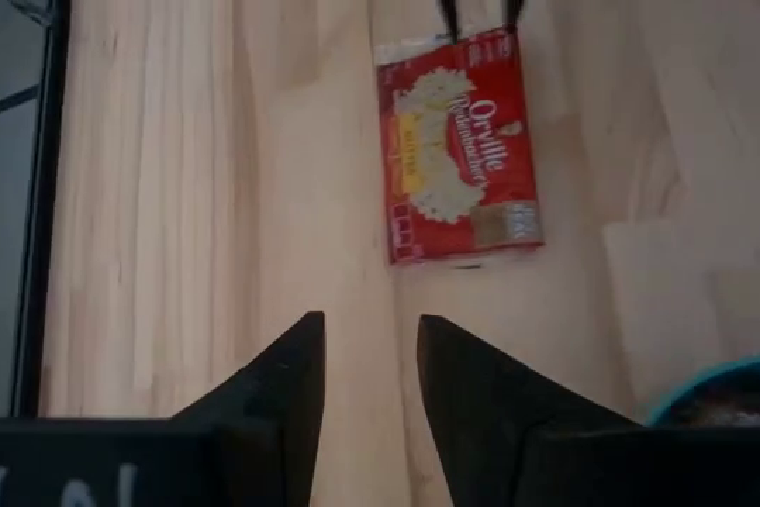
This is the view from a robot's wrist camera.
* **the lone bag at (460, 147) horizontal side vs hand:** right
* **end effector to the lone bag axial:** 22.8cm
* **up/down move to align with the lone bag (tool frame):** up: 2.0cm
